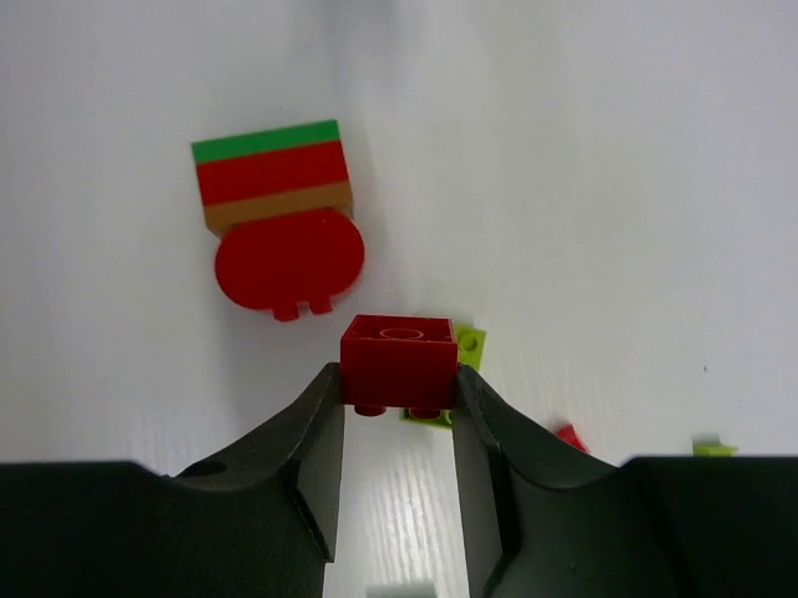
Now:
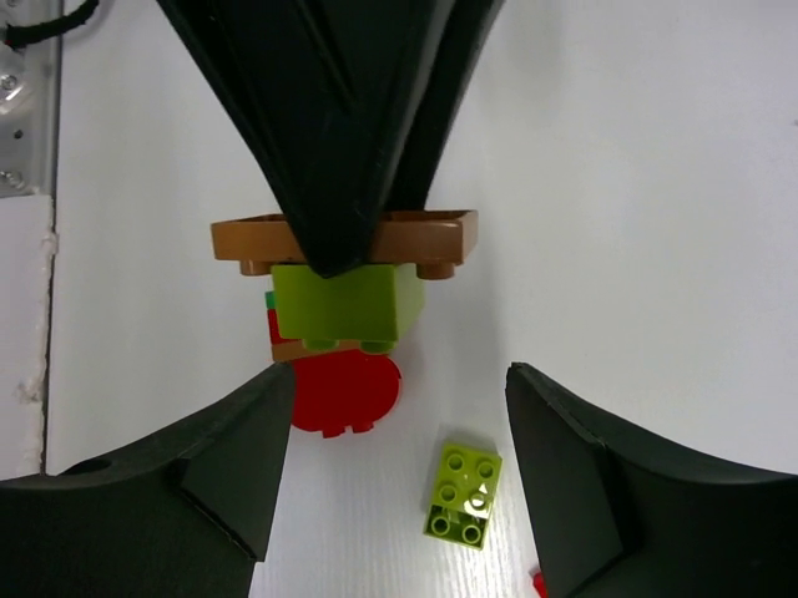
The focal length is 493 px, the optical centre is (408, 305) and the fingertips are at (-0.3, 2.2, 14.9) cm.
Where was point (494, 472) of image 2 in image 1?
[478, 345]
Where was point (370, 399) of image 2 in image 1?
[330, 271]
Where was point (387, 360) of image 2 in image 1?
[349, 223]
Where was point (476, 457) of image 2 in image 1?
[458, 329]
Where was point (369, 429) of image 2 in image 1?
[331, 309]
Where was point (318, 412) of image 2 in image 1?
[266, 287]
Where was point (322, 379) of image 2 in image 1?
[271, 245]
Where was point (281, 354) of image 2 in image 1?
[217, 218]
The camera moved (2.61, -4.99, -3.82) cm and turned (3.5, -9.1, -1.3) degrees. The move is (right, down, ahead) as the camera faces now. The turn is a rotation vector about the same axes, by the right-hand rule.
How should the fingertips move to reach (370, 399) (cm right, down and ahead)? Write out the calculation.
In image 1: (330, 271)
Lens distortion: small
With the camera's turn undone = (330, 271) rotated by (-3.5, 9.1, 1.3) degrees = (409, 301)
Shift in y = 301 - 399 = -98 px
Pixels from centre = 301 - 305 = -4 px
Depth = (focal length * move down - pixels from centre * move ahead) / shift = (493 * (-4.99) - (-4) * (-3.82)) / (-98) = (-2460.07 - 15.28) / (-98) = -2475.35 / (-98) = 25.3 cm
Right of the camera = (x - centre x) * depth / focal length = (370 - 408) * 25.3 / 493 = -2.0 cm
Down from the camera = (y - centre y) * depth / focal length = (399 - 305) * 25.3 / 493 = 4.8 cm
Offset = (right, down, depth) - fingertips = (-2.0, 4.8, 25.3) - (-0.3, 2.2, 14.9) = (-1.7, 2.6, 10.4) cm
Is that point where the fingertips would close? no
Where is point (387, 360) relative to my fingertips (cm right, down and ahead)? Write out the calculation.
In image 1: (349, 223)
Lens distortion: small
With the camera's turn undone = (349, 223) rotated by (-3.5, 9.1, 1.3) degrees = (429, 254)
Shift in y = 254 - 360 = -106 px
Pixels from centre = 254 - 305 = -51 px
Depth = (focal length * move down - pixels from centre * move ahead) / shift = (493 * (-4.99) - (-51) * (-3.82)) / (-106) = (-2460.07 - 194.82) / (-106) = -2654.89 / (-106) = 25.0 cm
Right of the camera = (x - centre x) * depth / focal length = (387 - 408) * 25.0 / 493 = -1.1 cm
Down from the camera = (y - centre y) * depth / focal length = (360 - 305) * 25.0 / 493 = 2.8 cm
Offset = (right, down, depth) - fingertips = (-1.1, 2.8, 25.0) - (-0.3, 2.2, 14.9) = (-0.8, 0.6, 10.1) cm
Is that point where the fingertips would close? no
